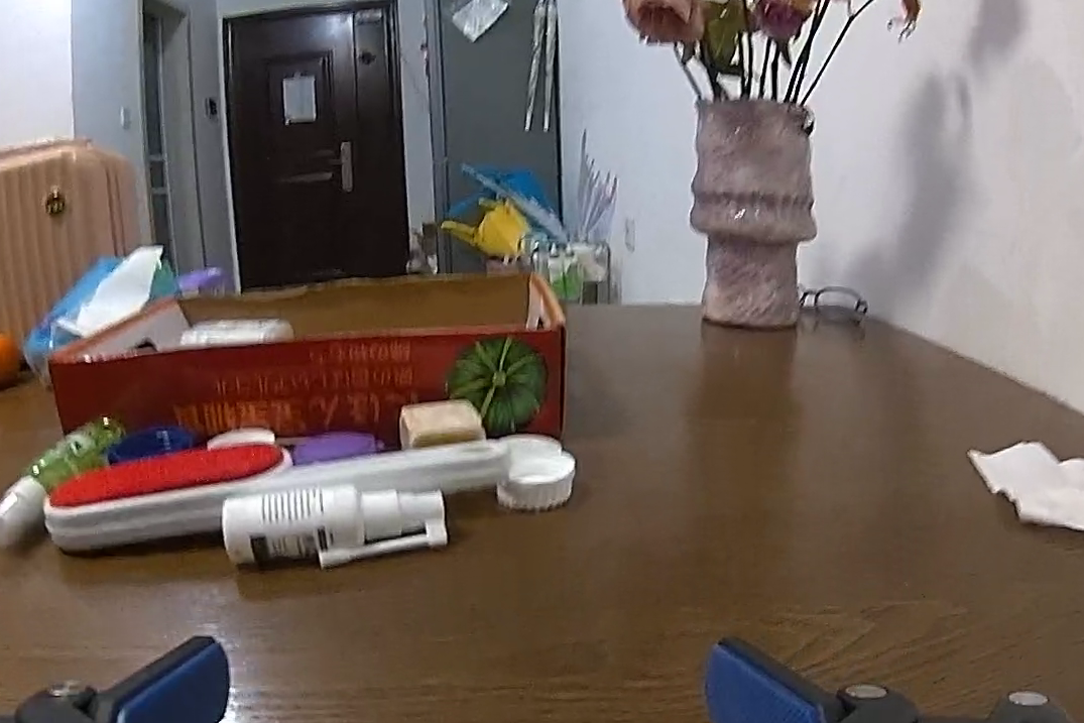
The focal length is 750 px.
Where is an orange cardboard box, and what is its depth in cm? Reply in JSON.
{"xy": [370, 352], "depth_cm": 42.7}
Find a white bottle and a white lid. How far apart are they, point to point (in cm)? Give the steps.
White bottle: at (331, 524), depth: about 31.7 cm
White lid: at (12, 520), depth: about 33.6 cm
Difference across the image: about 17.7 cm
Depth difference = 33.6 - 31.7 = 1.9 cm
Straight-line distance = sqrt(difference across the image^2 + depth difference^2) = sqrt(17.7^2 + 1.9^2) = 17.8 cm
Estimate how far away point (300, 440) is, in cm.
44.3
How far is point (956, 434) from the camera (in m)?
0.436
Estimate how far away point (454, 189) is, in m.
3.113
